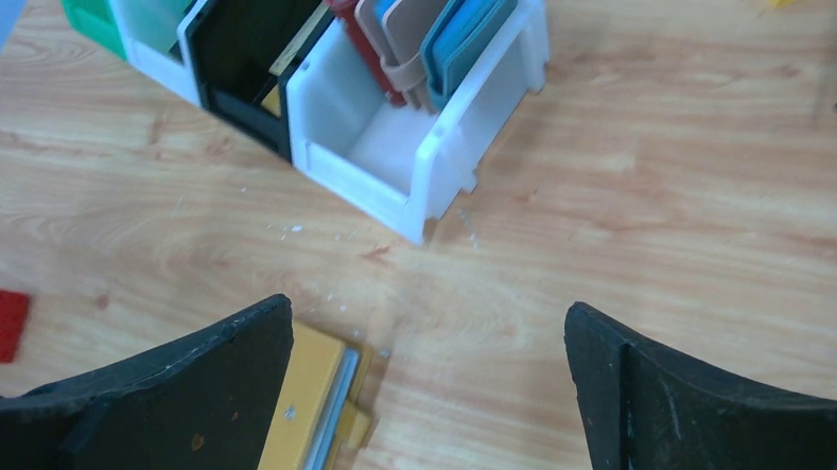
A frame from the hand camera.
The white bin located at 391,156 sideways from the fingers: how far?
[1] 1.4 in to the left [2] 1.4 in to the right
1
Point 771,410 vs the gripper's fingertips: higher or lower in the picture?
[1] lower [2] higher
1
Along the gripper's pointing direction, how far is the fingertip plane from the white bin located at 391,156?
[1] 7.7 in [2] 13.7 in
1
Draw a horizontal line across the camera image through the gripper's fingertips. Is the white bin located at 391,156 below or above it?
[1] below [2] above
2
